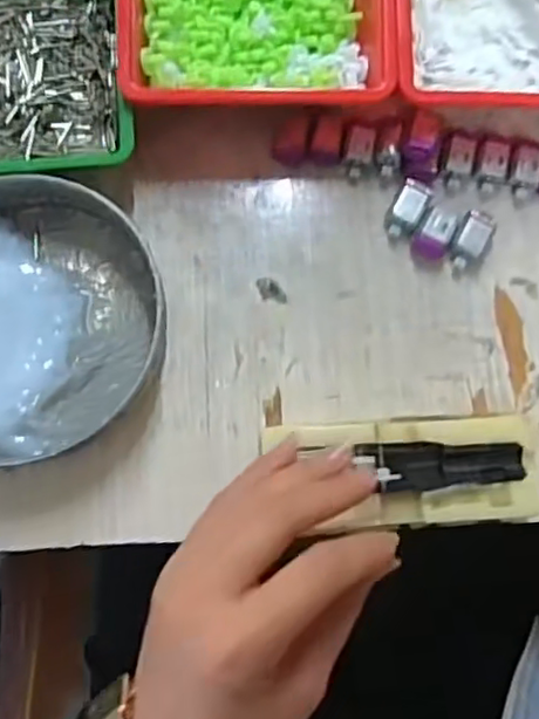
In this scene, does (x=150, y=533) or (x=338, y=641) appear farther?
(x=150, y=533)

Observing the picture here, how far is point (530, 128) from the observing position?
1.372 ft

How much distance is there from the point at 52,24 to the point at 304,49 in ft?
0.463

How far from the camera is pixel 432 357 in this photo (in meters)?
0.398

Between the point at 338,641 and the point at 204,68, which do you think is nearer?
the point at 338,641

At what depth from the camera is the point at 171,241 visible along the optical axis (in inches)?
15.81

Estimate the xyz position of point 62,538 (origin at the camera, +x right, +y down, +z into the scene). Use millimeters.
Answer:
(-103, 87, 382)

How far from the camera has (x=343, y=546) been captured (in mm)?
274

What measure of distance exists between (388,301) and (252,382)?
87 mm

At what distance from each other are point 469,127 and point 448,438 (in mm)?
187

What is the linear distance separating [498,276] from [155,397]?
201 millimetres

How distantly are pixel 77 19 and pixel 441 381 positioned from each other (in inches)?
11.17

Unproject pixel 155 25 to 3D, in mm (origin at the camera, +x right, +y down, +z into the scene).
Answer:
(-62, -181, 373)

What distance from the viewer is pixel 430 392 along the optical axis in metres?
0.395

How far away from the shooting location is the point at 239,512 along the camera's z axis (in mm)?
291

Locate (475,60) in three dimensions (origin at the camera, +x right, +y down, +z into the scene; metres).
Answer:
(0.118, -0.172, 0.396)

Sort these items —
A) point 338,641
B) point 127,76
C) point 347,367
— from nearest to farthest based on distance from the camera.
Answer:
1. point 338,641
2. point 127,76
3. point 347,367

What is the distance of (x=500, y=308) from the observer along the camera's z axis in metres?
0.404

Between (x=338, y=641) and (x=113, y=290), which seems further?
(x=113, y=290)

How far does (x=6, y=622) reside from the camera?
0.680 meters

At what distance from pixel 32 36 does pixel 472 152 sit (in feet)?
0.838

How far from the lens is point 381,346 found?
39.7 centimetres

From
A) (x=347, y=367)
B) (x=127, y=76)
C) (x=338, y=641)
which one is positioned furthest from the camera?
(x=347, y=367)
